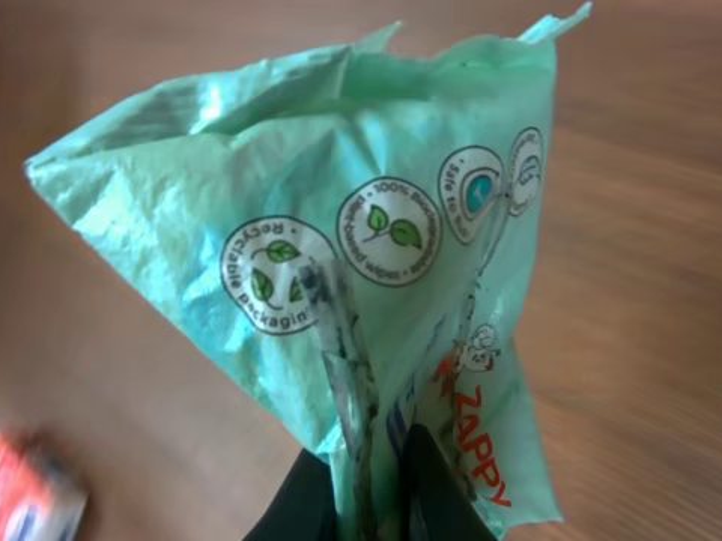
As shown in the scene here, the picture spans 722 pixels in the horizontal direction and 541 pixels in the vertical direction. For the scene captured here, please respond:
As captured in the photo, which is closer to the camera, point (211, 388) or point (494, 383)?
point (494, 383)

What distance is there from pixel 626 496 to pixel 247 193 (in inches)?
6.99

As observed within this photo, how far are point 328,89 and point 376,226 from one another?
0.026m

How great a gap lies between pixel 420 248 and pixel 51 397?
337 mm

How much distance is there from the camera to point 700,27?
0.174 metres

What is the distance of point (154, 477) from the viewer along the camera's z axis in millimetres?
274

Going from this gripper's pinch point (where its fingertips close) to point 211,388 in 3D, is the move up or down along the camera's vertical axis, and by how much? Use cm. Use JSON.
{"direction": "down", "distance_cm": 2.8}

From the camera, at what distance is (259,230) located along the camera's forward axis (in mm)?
67

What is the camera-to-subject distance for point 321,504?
64 mm

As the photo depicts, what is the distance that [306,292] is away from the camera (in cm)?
6.7

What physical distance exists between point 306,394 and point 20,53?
44.1 cm

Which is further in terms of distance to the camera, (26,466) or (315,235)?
(26,466)

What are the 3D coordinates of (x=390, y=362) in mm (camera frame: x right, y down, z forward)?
(4, 14, 73)

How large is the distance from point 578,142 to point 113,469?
0.302m

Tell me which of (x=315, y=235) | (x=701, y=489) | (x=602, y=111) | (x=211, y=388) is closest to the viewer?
(x=315, y=235)

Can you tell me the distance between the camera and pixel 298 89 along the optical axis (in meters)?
0.077

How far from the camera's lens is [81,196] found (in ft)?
0.229

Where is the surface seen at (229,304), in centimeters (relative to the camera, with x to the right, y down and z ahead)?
(-1.8, 0.5, 6.9)

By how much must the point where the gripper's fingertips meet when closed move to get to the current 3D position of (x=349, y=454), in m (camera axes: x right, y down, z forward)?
(-0.004, -0.008, -0.025)

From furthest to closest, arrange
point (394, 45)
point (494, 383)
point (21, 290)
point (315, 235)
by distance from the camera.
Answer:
1. point (21, 290)
2. point (394, 45)
3. point (494, 383)
4. point (315, 235)

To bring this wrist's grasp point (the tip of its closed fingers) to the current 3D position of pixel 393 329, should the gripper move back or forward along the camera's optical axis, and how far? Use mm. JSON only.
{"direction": "back", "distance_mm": 22}

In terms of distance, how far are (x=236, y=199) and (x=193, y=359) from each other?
22.4 cm

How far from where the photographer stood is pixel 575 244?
7.34 inches

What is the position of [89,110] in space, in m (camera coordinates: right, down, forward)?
(-0.183, -0.108, 0.332)

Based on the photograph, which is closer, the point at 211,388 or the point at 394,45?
the point at 394,45

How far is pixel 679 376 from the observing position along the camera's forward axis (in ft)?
0.548

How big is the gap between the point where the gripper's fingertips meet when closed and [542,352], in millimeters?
116
